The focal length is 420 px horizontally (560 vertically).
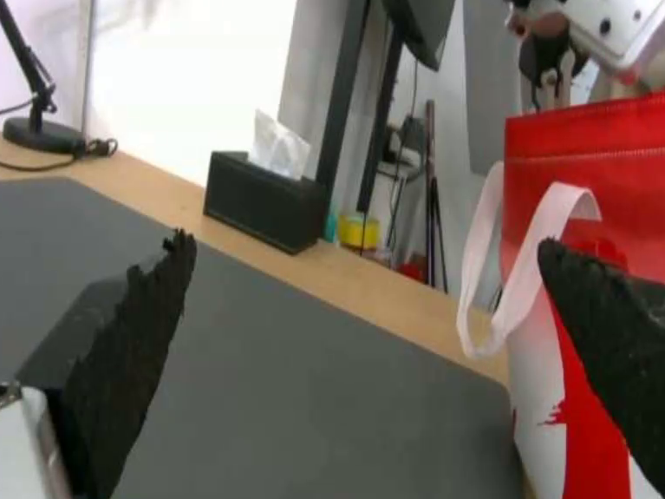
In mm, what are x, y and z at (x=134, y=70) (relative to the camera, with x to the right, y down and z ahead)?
(-477, -323, 1024)

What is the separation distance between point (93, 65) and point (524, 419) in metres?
1.136

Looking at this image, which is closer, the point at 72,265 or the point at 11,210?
the point at 72,265

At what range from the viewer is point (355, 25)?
967 millimetres

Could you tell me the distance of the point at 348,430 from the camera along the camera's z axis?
0.407 m

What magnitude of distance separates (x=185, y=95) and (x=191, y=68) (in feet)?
0.159

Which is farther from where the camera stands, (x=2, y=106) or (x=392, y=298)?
(x=2, y=106)

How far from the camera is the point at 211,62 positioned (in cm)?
95.4

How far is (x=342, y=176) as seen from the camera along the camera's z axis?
1.255m

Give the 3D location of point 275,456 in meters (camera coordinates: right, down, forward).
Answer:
(-0.048, 0.131, 0.355)

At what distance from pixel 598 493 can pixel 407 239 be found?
3.099 meters

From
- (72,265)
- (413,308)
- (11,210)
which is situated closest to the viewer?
(72,265)

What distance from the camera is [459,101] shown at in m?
3.023

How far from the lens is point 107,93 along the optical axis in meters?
1.059

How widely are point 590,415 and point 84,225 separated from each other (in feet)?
2.068

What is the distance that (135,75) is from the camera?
1.025m

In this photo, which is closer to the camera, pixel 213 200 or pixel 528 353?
pixel 528 353

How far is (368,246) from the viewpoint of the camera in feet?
3.767

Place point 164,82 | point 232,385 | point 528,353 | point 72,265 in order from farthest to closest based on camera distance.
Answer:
point 164,82, point 72,265, point 232,385, point 528,353

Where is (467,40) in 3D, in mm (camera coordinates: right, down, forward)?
(612, -706, 1902)

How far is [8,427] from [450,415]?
468 mm

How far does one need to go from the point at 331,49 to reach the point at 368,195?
54.2 centimetres

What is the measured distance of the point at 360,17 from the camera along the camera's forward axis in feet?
3.157
